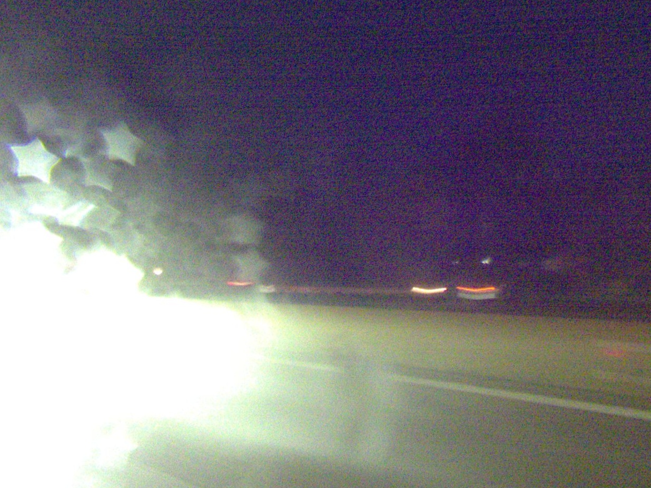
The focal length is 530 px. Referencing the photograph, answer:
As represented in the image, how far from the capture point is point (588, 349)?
6.41m

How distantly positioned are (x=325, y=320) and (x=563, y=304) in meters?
4.10

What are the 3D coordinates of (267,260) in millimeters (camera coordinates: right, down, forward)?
(-4033, 1113, 35933)

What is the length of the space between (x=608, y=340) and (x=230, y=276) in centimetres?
3103

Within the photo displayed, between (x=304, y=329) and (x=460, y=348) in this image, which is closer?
(x=460, y=348)

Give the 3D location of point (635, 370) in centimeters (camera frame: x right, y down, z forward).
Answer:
(340, 136, 607)

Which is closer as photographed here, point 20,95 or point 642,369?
point 20,95

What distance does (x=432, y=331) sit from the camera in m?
7.59

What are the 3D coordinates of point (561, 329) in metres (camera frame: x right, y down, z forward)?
(2.85, 1.01, 6.62)

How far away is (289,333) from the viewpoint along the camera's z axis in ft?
29.9

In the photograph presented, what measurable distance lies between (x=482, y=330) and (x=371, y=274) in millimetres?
44697

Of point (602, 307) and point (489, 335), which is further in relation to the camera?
point (602, 307)

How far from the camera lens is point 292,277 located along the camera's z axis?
1415 inches

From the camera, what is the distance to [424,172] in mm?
47145

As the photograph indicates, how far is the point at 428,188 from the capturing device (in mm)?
46903

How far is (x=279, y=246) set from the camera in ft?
118

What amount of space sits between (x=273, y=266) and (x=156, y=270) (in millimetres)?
41671

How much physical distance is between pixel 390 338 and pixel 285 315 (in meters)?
2.11

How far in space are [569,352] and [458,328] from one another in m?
1.38

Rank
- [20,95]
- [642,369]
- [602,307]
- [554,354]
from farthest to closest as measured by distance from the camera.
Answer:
[602,307] → [554,354] → [642,369] → [20,95]

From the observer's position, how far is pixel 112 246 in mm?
3193

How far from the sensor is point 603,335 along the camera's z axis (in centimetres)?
635

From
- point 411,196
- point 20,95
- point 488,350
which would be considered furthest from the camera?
point 411,196
